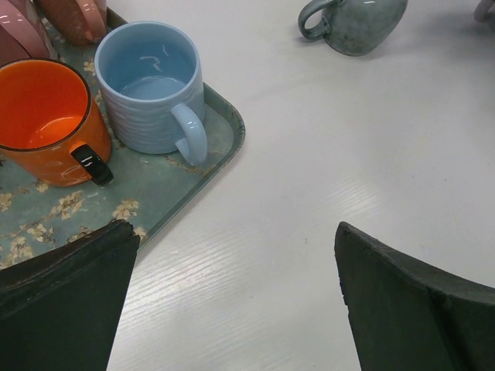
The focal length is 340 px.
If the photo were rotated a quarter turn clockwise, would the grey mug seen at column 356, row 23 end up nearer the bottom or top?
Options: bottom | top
bottom
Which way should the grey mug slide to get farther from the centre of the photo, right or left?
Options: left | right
right
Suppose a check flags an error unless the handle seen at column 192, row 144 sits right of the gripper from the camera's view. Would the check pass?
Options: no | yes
no
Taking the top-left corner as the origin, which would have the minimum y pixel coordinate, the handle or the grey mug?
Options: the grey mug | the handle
the grey mug
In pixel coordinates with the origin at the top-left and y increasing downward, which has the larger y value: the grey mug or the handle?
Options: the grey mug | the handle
the handle
